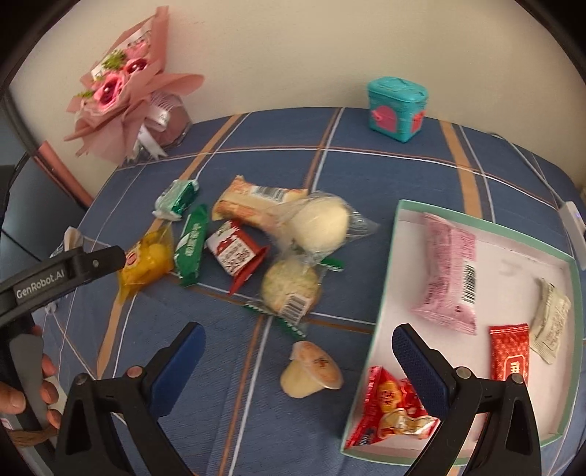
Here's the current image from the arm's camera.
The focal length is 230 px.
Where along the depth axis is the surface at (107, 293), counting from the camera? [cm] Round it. ~26 centimeters
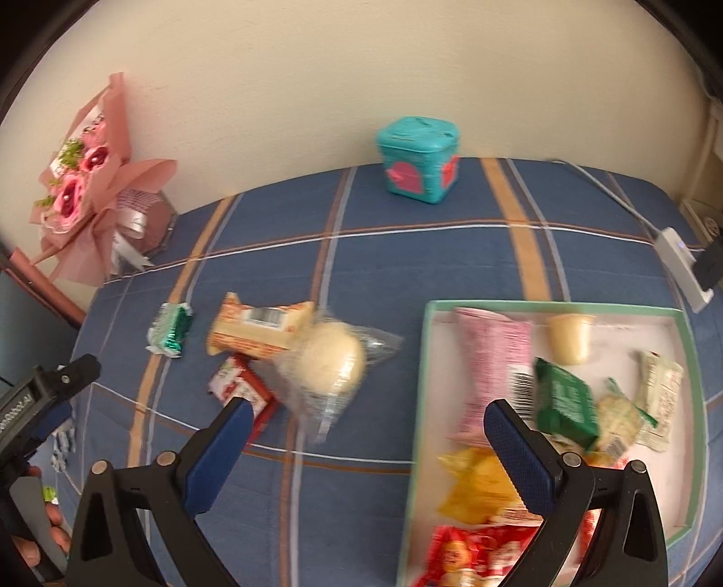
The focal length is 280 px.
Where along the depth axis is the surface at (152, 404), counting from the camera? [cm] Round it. ~25 centimeters
